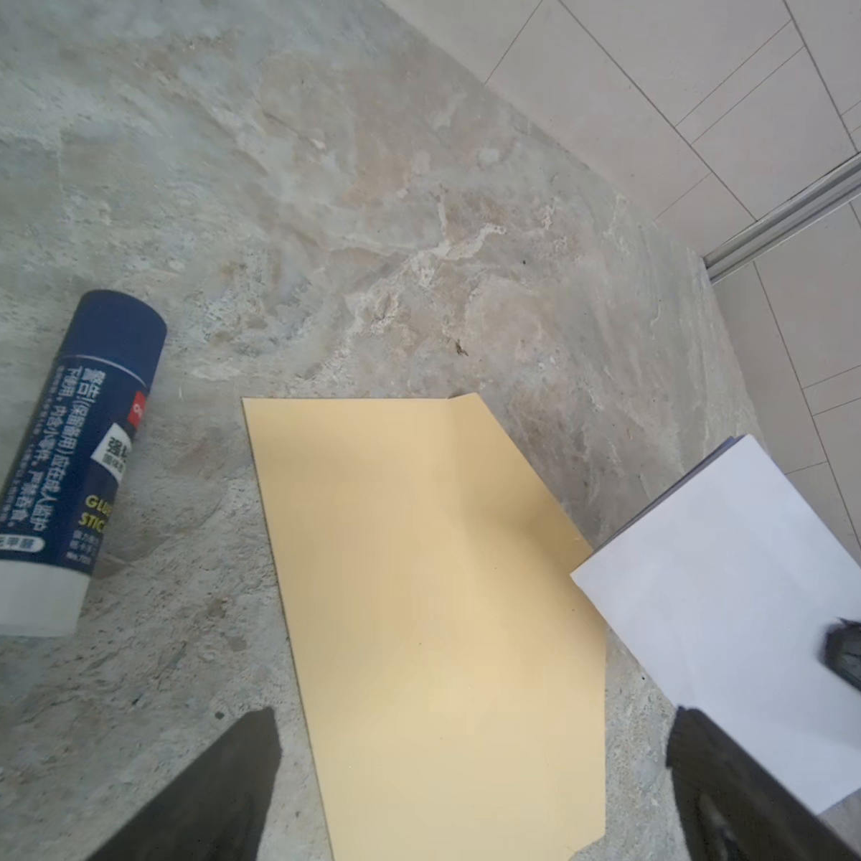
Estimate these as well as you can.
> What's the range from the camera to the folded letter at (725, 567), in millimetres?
185 mm
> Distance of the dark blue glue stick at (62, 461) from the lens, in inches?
5 in
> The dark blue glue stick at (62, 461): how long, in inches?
4 in
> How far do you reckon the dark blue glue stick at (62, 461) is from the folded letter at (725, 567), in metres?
0.22 m
